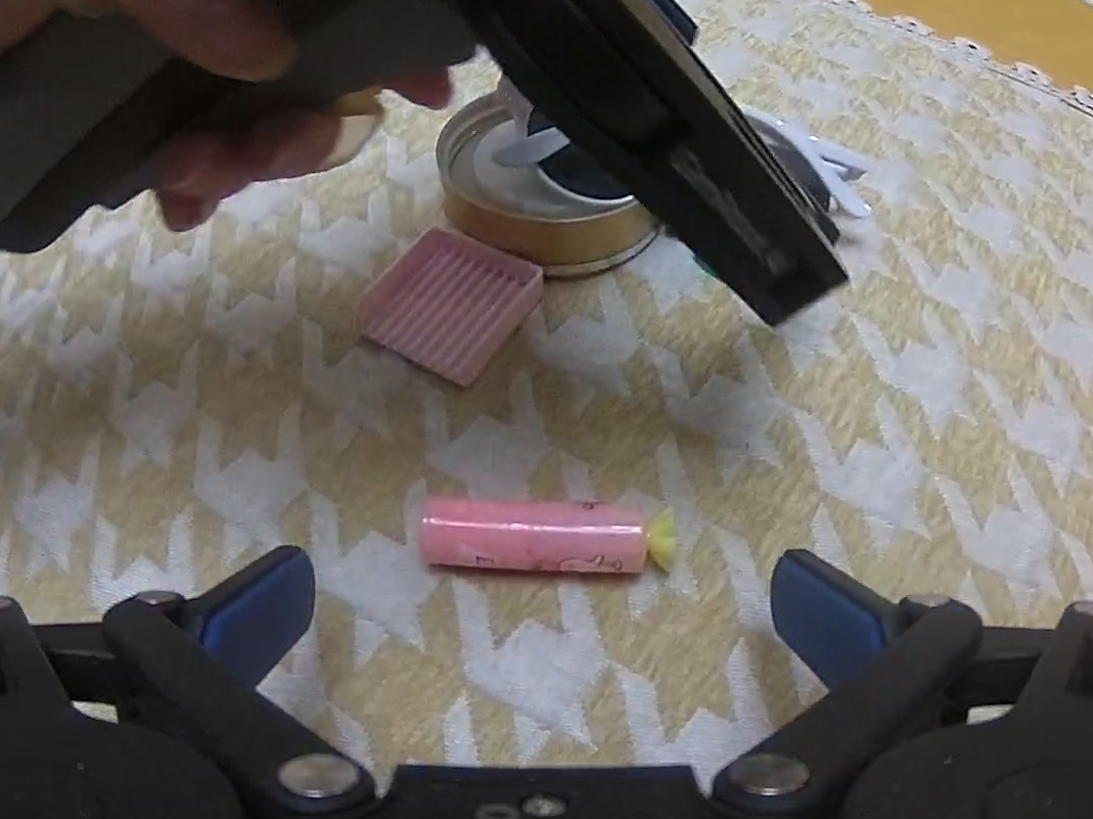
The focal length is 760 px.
### To get to the pink tube, what vertical direction in the photo does the pink ridged tray located at (453,304) need to move in?
down

### Based on the image, is the pink tube less than 1.5 in across?
yes

